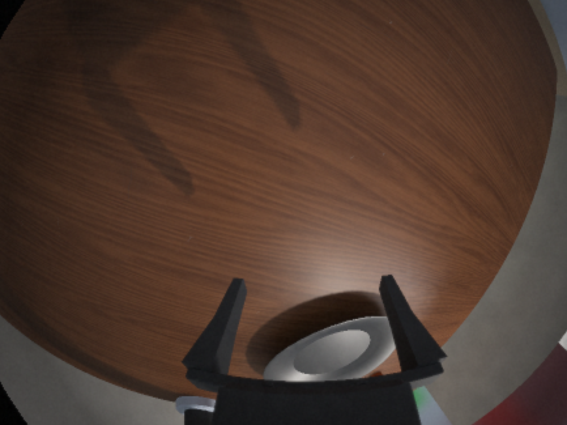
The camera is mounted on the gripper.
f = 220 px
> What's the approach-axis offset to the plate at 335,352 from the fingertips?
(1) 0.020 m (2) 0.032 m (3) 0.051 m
(3) 0.051 m
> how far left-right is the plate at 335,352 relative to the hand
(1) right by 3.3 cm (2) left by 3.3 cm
(1) right by 3.3 cm
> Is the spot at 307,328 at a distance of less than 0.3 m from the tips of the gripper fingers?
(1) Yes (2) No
(1) Yes
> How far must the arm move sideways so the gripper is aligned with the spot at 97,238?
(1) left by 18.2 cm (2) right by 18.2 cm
(1) left by 18.2 cm
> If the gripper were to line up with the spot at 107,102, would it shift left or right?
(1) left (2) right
(1) left
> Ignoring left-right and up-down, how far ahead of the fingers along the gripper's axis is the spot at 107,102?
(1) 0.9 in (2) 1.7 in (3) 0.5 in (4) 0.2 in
(1) 0.9 in
